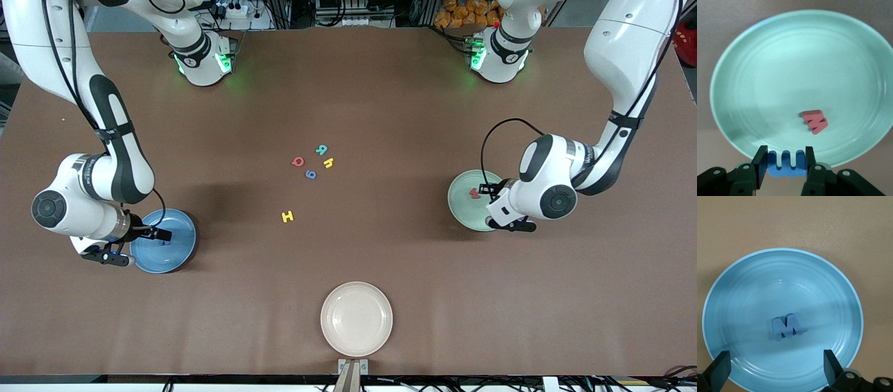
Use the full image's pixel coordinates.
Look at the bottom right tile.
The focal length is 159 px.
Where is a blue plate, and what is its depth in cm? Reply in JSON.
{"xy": [778, 285], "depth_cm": 20.1}
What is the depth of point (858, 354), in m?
0.22
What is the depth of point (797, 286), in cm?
20.2
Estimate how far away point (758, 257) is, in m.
0.18
